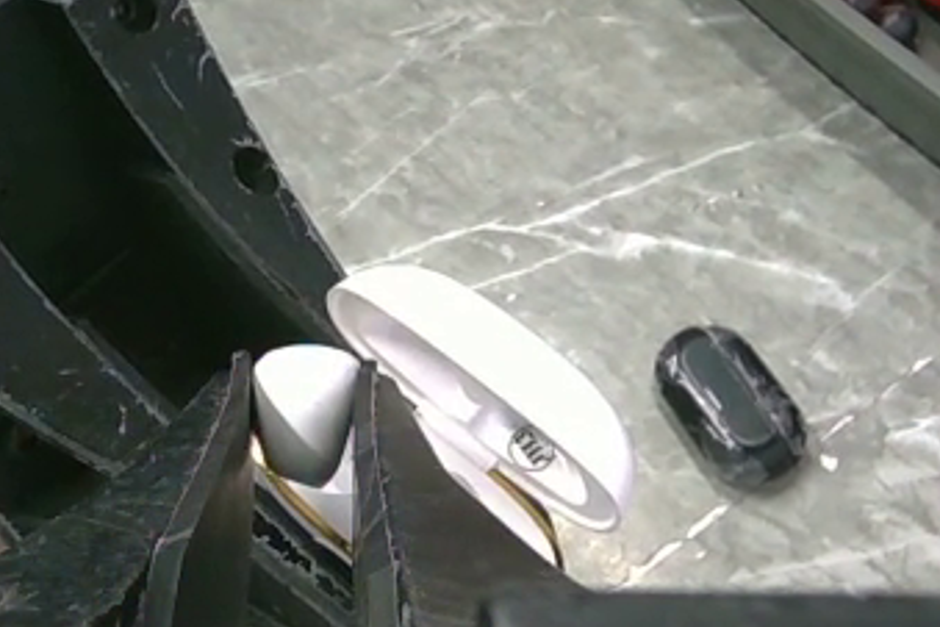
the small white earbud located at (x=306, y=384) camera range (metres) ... 0.140
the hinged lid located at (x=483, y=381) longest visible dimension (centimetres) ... 5.3
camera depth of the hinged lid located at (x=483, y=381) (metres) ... 0.156
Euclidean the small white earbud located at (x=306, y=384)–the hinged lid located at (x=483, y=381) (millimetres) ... 30
